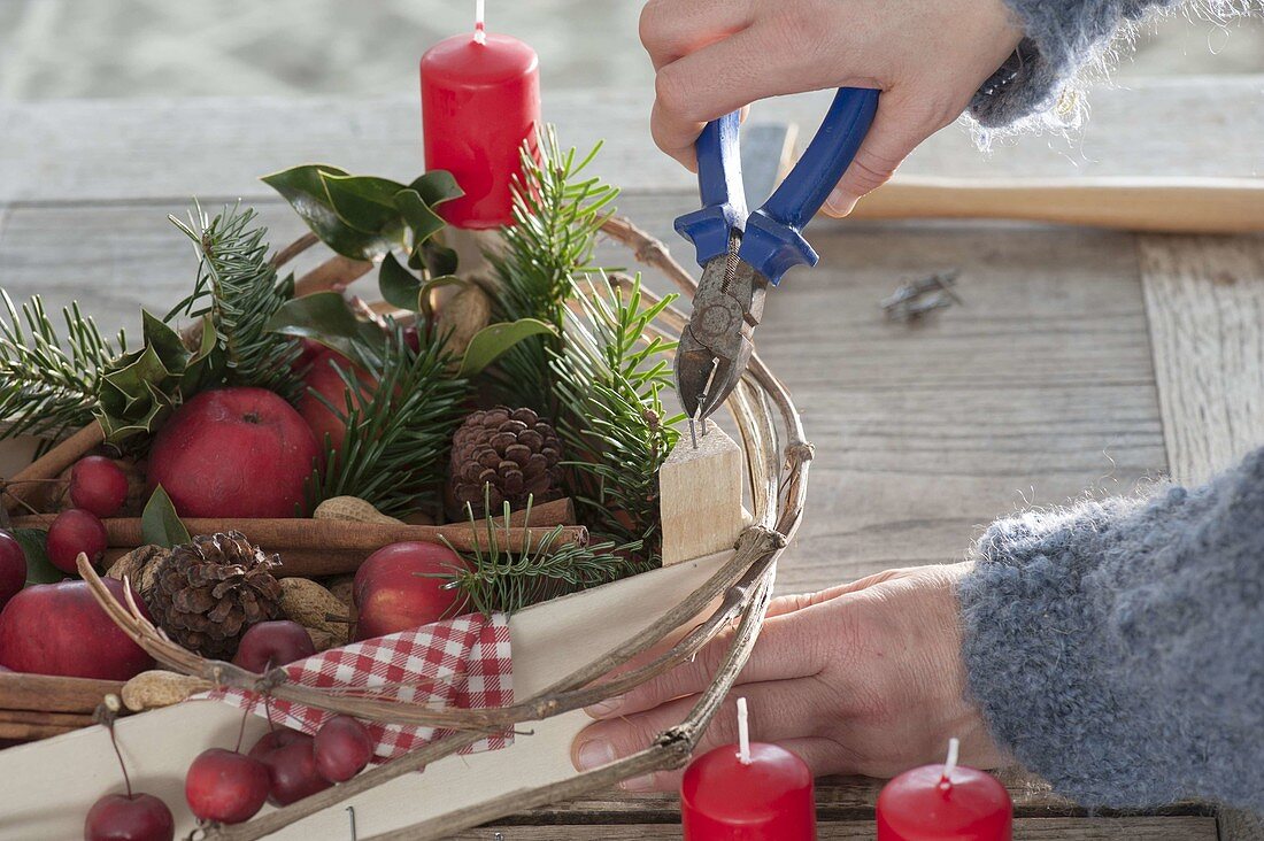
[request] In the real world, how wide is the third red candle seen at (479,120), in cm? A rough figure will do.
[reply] 6
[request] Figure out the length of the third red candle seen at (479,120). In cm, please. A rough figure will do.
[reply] 11
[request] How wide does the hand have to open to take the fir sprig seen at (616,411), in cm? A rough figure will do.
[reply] 6
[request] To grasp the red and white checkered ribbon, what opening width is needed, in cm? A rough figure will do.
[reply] 5
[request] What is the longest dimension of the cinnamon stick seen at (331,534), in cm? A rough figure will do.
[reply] 28
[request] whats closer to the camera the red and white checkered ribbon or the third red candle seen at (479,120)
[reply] red and white checkered ribbon
